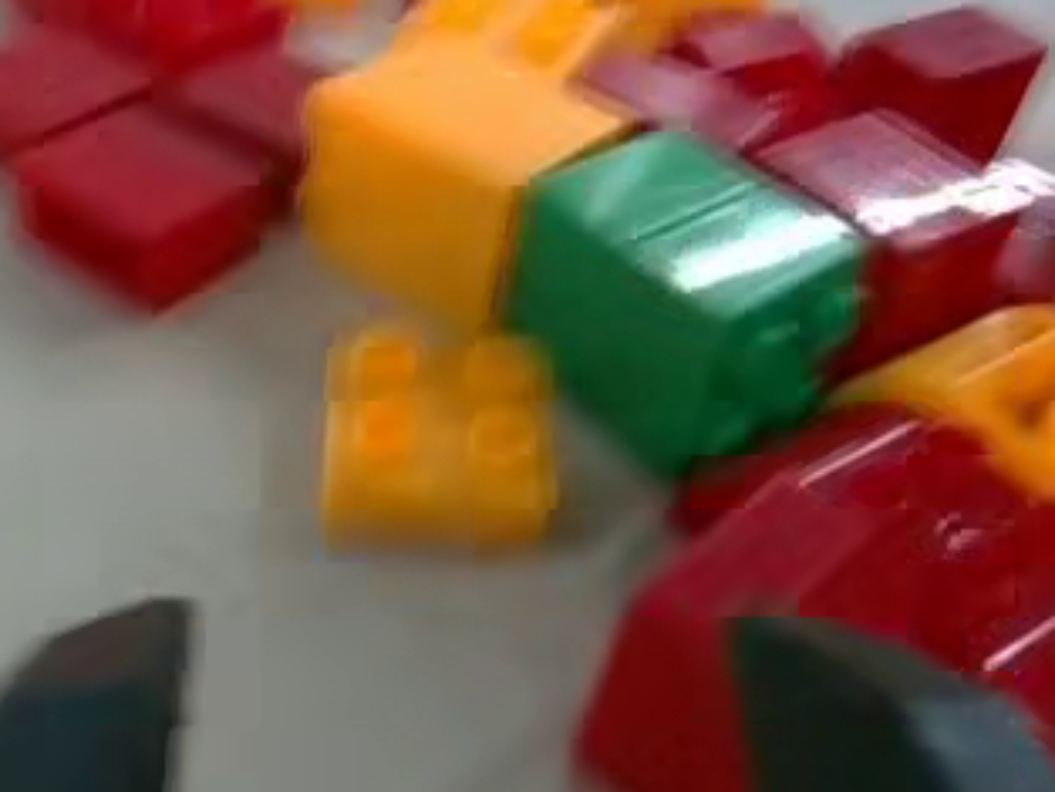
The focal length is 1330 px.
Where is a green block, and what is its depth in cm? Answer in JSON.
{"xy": [685, 291], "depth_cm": 17.1}
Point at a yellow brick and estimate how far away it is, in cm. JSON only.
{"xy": [429, 139], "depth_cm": 19.0}
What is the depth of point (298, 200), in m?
0.216
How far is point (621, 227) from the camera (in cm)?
17.8
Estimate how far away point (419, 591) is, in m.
0.173
